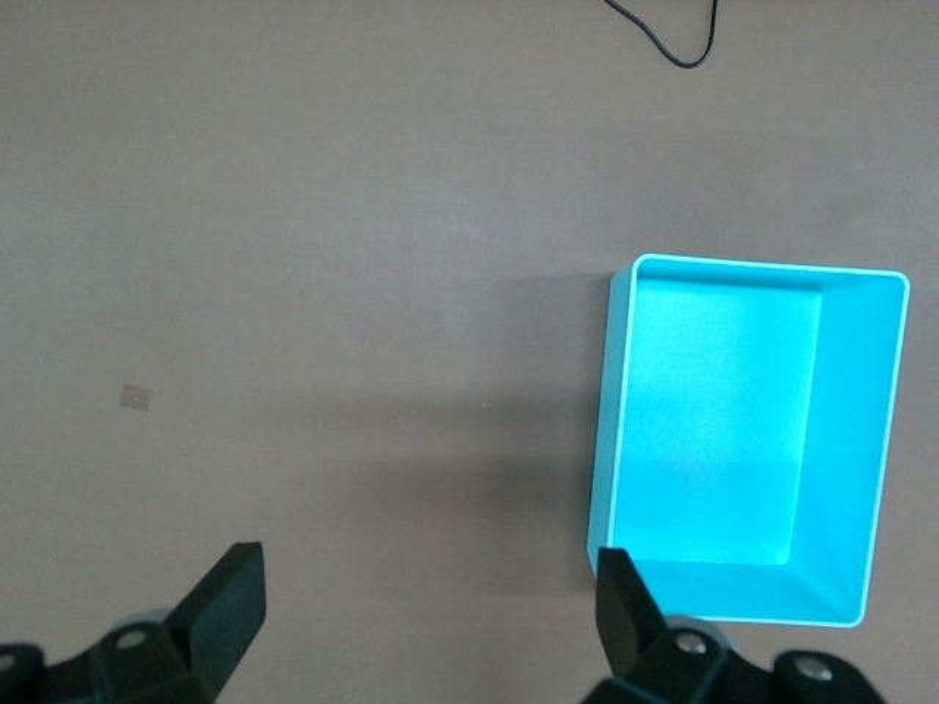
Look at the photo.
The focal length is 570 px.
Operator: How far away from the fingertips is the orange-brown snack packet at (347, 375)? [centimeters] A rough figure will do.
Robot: I don't see the orange-brown snack packet anywhere in the frame.
Operator: Give a pixel on the empty bin, and its distance along the optical axis in centimeters.
Robot: (611, 411), 53 centimeters
